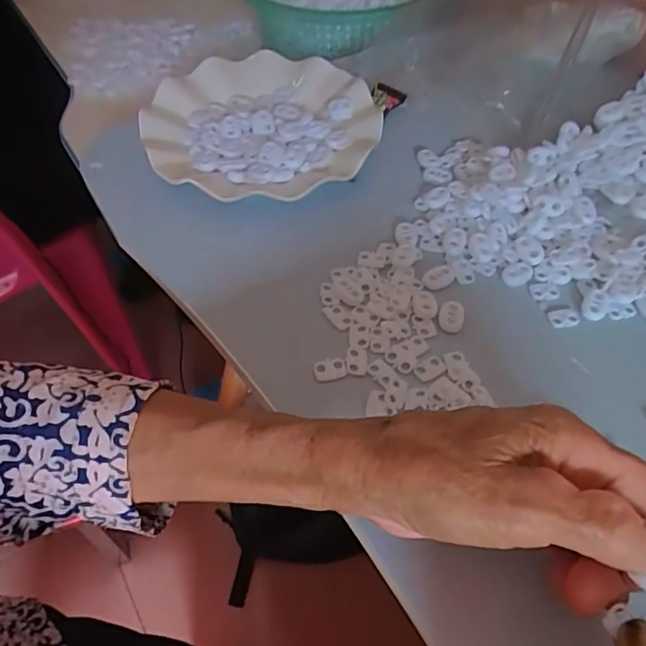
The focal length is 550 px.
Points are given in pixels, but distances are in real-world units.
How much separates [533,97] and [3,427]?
470 millimetres

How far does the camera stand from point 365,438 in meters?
0.208

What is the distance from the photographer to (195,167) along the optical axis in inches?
15.89

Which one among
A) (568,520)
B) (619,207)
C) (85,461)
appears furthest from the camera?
(619,207)

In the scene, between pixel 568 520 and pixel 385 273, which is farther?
pixel 385 273

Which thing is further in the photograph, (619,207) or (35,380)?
(619,207)

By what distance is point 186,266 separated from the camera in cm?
45.5

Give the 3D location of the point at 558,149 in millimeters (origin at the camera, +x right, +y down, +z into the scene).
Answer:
(173, -128, 405)

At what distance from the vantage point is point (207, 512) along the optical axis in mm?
972

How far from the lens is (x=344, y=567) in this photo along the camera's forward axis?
925mm

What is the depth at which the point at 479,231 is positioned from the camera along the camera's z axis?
0.378 meters

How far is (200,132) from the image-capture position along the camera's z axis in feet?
1.409

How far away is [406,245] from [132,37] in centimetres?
55.1

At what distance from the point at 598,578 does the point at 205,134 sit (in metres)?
0.376

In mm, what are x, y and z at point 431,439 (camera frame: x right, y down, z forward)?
(39, 42, 198)

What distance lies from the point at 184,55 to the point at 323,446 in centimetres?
64.8

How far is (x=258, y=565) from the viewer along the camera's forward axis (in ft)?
3.075

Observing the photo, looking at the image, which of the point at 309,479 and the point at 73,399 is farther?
the point at 73,399

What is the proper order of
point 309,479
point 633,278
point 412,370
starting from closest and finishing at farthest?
point 309,479 → point 412,370 → point 633,278

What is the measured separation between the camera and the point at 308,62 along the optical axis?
1.561 feet

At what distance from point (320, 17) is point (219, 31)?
213mm

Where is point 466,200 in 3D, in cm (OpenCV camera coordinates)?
(10.4, -8.8, 39.8)

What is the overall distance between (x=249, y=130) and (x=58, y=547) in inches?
31.73
